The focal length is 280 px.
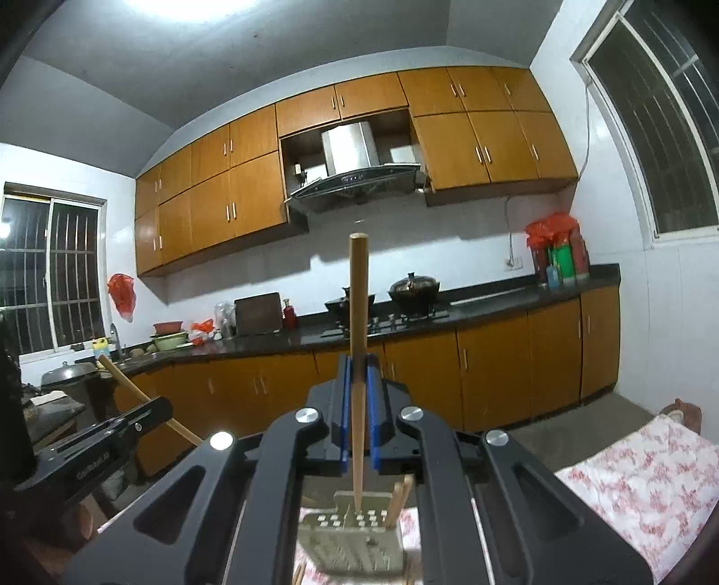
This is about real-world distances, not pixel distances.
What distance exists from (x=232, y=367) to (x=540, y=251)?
87.20 inches

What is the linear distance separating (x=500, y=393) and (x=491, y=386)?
0.078 metres

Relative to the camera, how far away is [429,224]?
1.896m

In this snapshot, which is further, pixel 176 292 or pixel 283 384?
pixel 176 292

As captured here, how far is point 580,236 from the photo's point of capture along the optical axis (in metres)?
1.464

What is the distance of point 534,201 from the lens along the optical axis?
1747 mm

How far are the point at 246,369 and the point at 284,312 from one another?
23.88 inches

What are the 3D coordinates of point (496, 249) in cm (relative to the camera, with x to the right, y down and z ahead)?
(101.1, -31.8, 182.2)

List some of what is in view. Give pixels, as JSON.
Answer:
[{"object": "red-flowered cloth", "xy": [629, 477]}, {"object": "upright chopstick", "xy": [358, 293]}]

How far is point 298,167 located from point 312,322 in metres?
1.193

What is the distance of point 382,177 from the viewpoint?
4.956 feet

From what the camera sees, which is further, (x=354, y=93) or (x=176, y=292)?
(x=176, y=292)

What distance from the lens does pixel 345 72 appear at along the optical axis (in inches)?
62.65

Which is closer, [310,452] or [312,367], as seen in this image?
[310,452]

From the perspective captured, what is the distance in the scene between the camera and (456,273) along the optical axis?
187.7cm

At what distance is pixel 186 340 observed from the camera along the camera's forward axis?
2.106 meters

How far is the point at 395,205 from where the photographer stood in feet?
6.333

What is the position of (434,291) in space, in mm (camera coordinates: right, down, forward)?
(447, -13, 1575)
